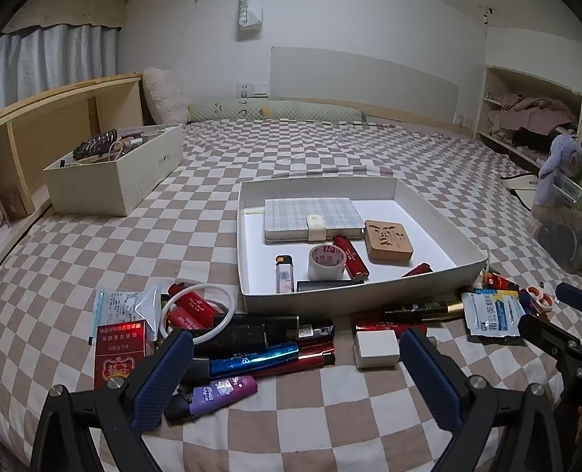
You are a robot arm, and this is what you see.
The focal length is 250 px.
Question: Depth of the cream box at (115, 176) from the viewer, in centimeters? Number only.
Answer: 35.8

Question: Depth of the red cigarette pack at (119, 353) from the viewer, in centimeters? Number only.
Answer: 15.3

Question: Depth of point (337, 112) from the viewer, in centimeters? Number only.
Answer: 115.3

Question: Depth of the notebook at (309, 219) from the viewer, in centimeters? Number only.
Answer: 36.3

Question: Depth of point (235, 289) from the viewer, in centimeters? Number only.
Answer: 27.3

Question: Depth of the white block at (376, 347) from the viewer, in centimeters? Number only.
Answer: 19.6

